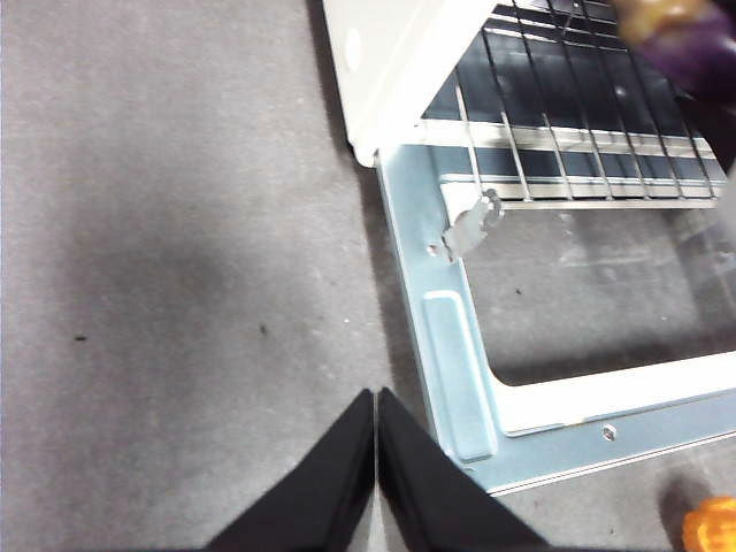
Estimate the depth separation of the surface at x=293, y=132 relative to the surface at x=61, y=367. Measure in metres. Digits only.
0.080
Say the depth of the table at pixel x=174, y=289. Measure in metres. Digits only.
0.236
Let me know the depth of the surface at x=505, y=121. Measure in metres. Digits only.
0.295
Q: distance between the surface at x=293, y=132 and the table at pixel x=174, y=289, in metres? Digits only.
0.111
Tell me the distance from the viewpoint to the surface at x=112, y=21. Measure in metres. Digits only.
0.276
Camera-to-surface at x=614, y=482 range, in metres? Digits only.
0.281
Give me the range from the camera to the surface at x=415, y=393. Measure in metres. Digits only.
0.259
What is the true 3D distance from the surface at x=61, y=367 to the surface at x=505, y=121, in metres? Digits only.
0.249
